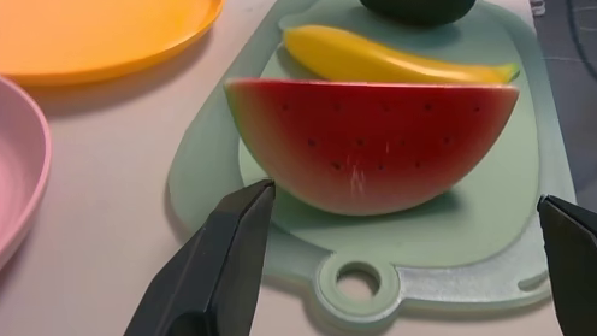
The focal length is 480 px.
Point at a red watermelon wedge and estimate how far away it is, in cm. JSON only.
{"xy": [358, 148], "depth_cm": 19.6}
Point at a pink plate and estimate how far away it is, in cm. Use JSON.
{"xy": [15, 130], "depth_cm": 22.1}
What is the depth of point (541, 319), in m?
0.191
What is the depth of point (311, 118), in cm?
18.7
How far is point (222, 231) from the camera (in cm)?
9.6
